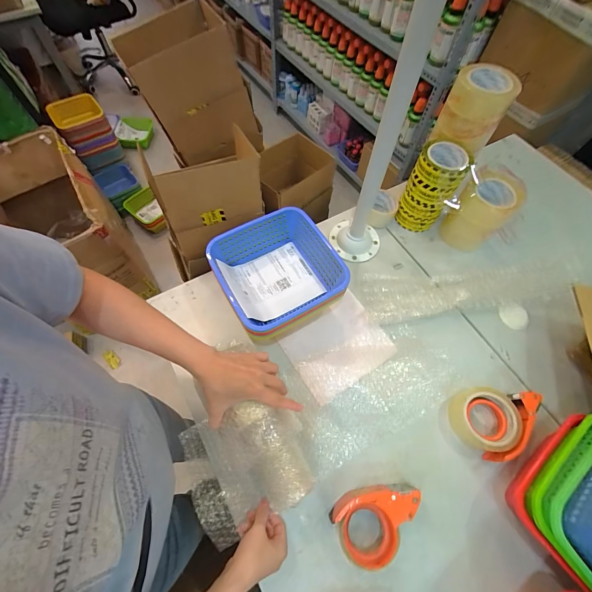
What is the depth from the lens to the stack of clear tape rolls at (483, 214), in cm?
68.3
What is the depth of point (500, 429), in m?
0.518
